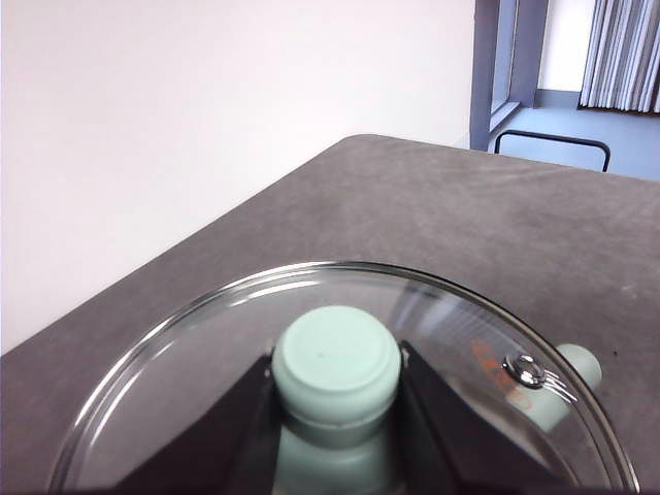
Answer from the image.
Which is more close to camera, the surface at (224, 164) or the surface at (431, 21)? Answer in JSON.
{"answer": "surface at (224, 164)"}
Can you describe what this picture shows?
A gripper with black fingers holds a clear, metal-rimmed lid by its mint-green knob over a dark grey surface, with a mint-green cylindrical object on the right and a white wall behind.
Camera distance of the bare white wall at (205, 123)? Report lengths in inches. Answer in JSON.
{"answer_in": 25.2}
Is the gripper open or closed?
The gripper is closed on the lid's knob.
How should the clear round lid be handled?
Hold the knob; don't drop it.
